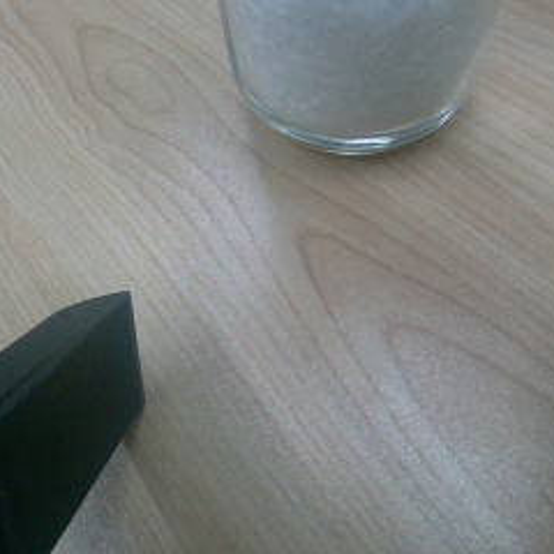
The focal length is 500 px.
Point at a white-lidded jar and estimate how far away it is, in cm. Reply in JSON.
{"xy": [349, 65], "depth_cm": 8.3}
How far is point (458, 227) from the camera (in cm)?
10.4
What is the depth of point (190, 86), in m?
0.122
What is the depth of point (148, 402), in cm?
8.8
